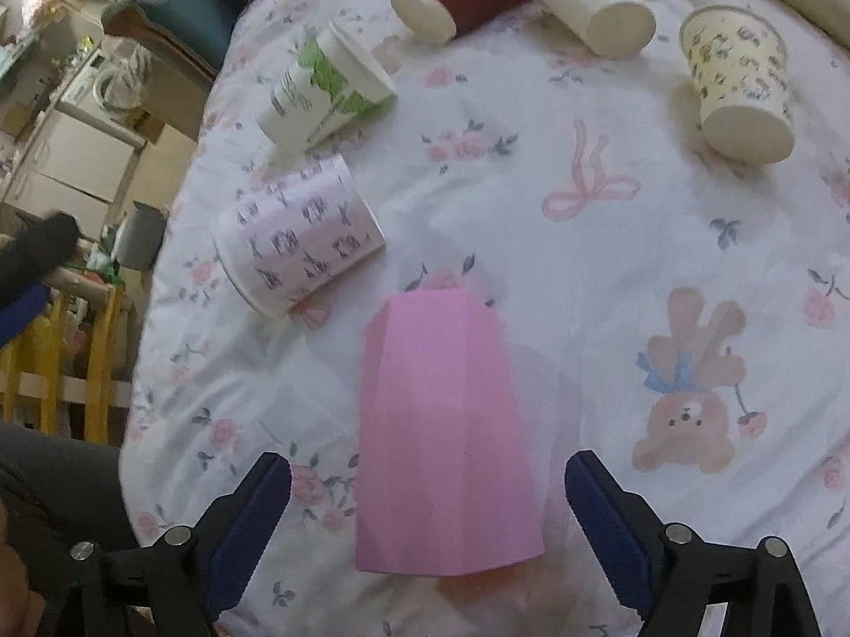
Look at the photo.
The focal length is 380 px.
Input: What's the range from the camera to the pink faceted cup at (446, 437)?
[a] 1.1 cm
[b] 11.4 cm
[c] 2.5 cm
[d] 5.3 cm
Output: [b] 11.4 cm
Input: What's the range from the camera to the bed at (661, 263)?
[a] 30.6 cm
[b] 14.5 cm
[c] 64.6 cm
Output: [b] 14.5 cm
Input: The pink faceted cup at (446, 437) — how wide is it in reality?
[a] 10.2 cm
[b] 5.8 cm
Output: [b] 5.8 cm
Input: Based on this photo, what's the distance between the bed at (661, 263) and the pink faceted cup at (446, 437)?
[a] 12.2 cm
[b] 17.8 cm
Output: [a] 12.2 cm
